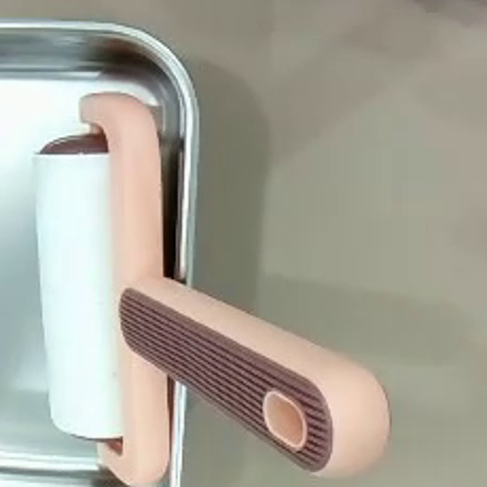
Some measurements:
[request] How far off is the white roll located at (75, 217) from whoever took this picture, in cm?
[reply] Close to 24.3 centimetres.
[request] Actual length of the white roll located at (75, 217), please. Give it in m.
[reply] I'd guess 0.097 metres.
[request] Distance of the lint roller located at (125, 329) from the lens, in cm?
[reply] 24.3 centimetres, roughly.
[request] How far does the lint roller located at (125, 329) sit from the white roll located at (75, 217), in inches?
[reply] Somewhere around 1.6 inches.
